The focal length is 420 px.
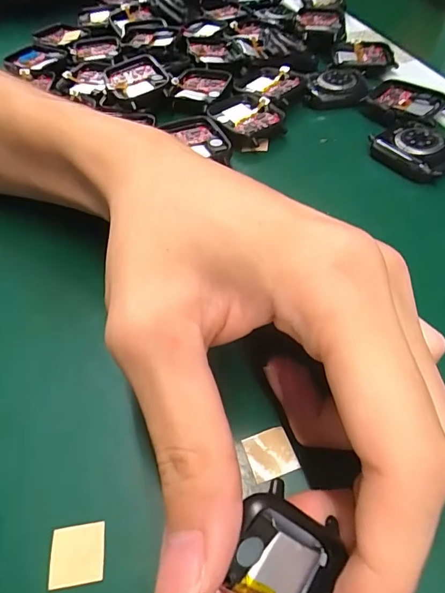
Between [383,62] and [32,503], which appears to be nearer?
[32,503]

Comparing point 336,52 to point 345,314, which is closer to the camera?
point 345,314

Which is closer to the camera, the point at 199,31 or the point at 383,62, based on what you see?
the point at 383,62

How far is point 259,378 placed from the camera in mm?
147

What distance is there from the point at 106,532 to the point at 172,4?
40.2 centimetres

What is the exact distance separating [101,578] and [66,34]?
0.39 meters

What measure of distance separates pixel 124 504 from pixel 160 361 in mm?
55

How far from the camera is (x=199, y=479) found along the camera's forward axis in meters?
0.10

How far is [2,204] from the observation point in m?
0.22

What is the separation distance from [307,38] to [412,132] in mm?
138

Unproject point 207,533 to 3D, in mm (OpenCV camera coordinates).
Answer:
(-3, 52, 91)

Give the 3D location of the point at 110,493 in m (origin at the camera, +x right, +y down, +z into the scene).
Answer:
(-0.035, 0.062, 0.131)

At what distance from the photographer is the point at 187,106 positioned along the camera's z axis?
0.887 feet

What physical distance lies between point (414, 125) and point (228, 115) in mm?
109

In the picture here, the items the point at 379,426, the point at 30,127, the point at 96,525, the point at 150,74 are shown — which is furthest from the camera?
the point at 150,74

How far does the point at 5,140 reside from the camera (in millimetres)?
179

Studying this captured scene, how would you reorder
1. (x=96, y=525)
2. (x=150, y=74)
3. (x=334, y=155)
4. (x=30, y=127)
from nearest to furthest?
(x=96, y=525) < (x=30, y=127) < (x=334, y=155) < (x=150, y=74)

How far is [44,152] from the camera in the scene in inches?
6.57

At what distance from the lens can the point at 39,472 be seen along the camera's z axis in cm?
13.9

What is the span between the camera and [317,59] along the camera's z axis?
312mm

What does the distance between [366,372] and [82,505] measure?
9.8 cm

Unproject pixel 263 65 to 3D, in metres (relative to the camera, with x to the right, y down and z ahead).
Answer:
(0.029, -0.163, 0.294)

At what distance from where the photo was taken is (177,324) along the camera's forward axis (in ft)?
0.36
